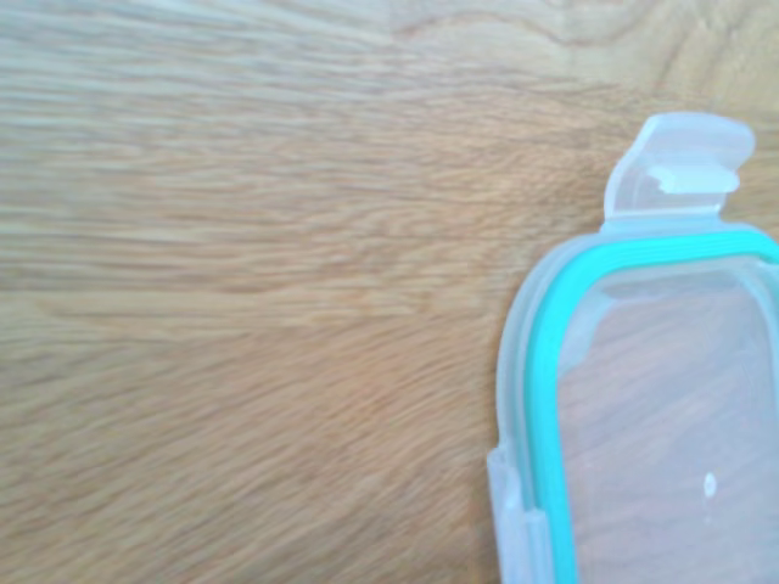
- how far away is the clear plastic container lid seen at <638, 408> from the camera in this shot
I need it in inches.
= 7.1
